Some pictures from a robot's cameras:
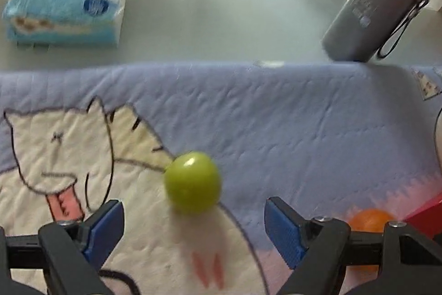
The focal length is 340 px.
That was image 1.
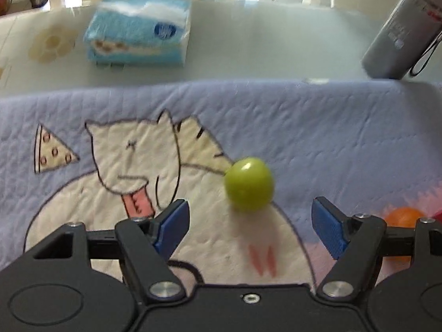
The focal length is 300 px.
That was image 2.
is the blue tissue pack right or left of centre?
Left.
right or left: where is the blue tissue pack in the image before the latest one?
Left.
